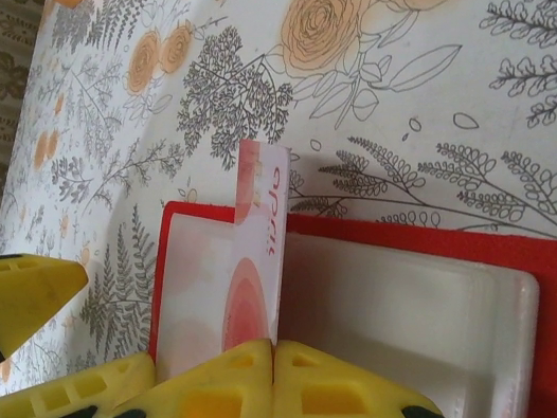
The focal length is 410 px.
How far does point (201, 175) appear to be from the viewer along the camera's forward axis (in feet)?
0.59

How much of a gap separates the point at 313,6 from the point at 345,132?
0.174ft

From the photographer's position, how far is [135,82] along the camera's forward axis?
0.835 feet

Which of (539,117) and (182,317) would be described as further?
(182,317)

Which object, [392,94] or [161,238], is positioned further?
[161,238]

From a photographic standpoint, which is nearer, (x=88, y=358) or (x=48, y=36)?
(x=88, y=358)

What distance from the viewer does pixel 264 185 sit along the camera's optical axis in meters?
0.10

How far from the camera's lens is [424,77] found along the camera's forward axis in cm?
11.1

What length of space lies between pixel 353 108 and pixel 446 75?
0.03 metres

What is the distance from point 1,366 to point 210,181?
34.4 centimetres

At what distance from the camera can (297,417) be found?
6.2 cm

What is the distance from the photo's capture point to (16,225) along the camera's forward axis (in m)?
0.42

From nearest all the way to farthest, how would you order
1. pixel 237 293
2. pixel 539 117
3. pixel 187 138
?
pixel 539 117 < pixel 237 293 < pixel 187 138

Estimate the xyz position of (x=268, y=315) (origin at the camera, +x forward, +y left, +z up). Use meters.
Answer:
(0.091, 0.002, -0.023)

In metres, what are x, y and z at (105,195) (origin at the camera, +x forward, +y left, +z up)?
(0.258, 0.109, 0.009)

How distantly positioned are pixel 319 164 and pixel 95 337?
179 millimetres

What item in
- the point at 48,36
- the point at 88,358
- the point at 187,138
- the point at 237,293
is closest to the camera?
the point at 237,293

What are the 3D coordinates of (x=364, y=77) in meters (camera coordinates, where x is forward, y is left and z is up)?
(0.125, -0.026, 0.040)

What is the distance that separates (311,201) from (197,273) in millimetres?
56

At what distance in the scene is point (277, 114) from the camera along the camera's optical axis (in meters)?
0.15

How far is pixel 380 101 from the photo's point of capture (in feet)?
0.39

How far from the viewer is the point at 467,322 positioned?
0.288 ft

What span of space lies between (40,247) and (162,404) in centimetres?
33.5
